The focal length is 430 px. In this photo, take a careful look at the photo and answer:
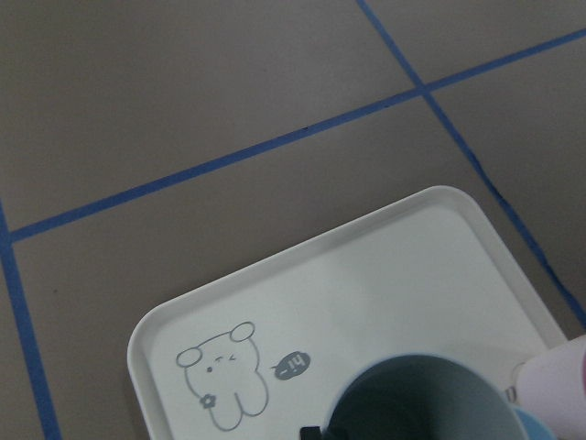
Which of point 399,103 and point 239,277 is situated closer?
point 239,277

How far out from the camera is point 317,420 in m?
0.301

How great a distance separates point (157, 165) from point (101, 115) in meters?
0.074

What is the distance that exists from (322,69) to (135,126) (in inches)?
7.57

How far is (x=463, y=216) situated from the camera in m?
0.379

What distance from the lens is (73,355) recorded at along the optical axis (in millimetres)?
300

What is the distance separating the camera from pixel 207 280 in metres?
0.333

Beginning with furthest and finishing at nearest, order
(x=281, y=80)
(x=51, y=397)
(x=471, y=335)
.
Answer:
(x=281, y=80)
(x=471, y=335)
(x=51, y=397)

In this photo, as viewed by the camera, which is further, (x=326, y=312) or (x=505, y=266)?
(x=505, y=266)

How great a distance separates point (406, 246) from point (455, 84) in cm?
19.9

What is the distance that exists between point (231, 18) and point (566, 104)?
1.208 ft

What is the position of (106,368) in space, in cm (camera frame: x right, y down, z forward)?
(-13.2, 10.2, 30.0)

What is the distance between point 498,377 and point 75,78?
1.458ft

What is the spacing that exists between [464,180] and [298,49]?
0.697ft

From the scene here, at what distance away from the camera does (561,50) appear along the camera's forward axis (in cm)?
48.7

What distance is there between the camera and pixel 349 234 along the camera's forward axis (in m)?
0.360

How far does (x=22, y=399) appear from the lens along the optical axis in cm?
28.6

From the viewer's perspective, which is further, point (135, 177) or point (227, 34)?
point (227, 34)

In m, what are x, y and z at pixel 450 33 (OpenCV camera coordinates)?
(0.176, -0.212, 0.477)

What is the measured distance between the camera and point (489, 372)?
327 millimetres

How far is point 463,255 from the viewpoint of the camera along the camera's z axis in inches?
14.36

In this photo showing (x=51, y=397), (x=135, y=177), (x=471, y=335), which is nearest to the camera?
(x=51, y=397)

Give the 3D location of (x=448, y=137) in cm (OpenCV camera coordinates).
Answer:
(15.2, -8.4, 41.8)
